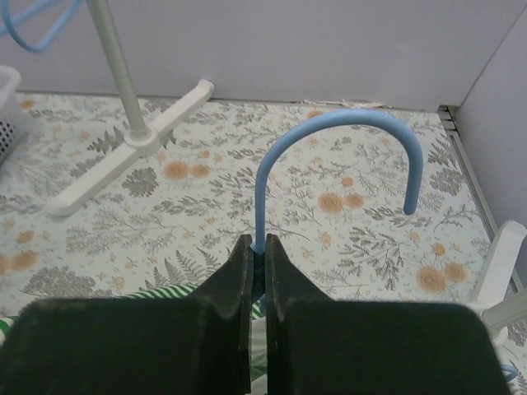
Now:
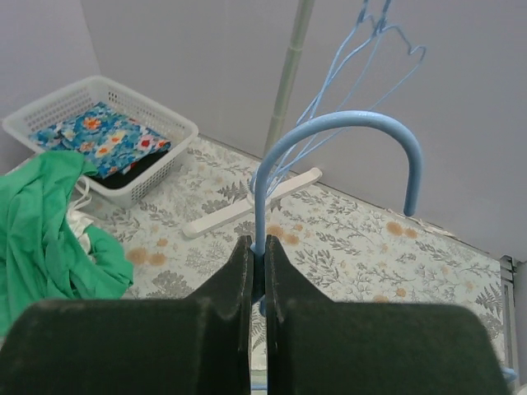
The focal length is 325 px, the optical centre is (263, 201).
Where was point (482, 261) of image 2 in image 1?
[420, 119]
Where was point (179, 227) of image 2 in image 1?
[44, 209]
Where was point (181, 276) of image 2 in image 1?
[65, 267]
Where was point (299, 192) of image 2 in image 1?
[194, 116]
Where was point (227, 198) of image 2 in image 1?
[103, 152]
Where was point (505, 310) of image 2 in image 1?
[459, 160]
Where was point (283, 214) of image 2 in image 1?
[181, 146]
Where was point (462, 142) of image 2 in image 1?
out of view
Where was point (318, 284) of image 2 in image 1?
[249, 210]
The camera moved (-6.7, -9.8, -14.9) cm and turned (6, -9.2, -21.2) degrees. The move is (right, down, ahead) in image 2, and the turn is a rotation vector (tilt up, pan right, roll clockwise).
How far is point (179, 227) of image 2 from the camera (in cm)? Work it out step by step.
Same point in image 1: (44, 209)
Lens distortion: small
Corrected for the turn = (44, 209) rotated by (-6, 9.2, 21.2) degrees = (117, 177)
Shift in x = 117 - 179 = -62 px
Pixels from centre = 117 - 263 = -146 px
Depth = (focal length * move right - pixels from centre * move ahead) / shift = (325 * (-6.7) - (-146) * (-14.9)) / (-62) = (-2177.5 - 2175.4) / (-62) = -4352.9 / (-62) = 70.2 cm
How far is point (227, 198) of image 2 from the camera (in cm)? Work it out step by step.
Same point in image 1: (103, 152)
Lens distortion: small
Corrected for the turn = (103, 152) rotated by (-6, 9.2, 21.2) degrees = (185, 146)
Shift in y = 146 - 198 = -52 px
Pixels from centre = 146 - 201 = -55 px
Depth = (focal length * move down - pixels from centre * move ahead) / shift = (325 * (-9.8) - (-55) * (-14.9)) / (-52) = (-3185 - 819.5) / (-52) = -4004.5 / (-52) = 77.0 cm
